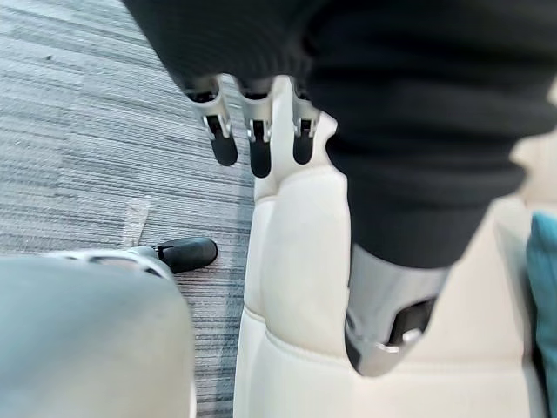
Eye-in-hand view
[request] which is nearer, the surface at (229, 252) or the surface at (112, 345)
[reply] The surface at (112, 345)
[request] Please compare the surface at (34, 242) and the surface at (264, 74) and say which is nearer to the camera.
[reply] The surface at (264, 74)
[request] What's the camera's distance to the surface at (82, 72)?
[reply] 56.4 cm
[request] Estimate the camera's range to the surface at (213, 395).
[reply] 54.1 cm
[request] please estimate depth for the surface at (14, 219)
[reply] 48.6 cm
